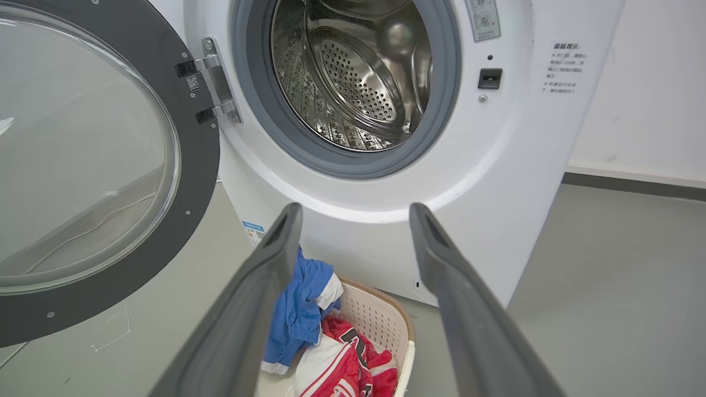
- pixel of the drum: [358, 71]
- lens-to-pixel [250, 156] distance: 53.5 cm
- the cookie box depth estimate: no cookie box in this image
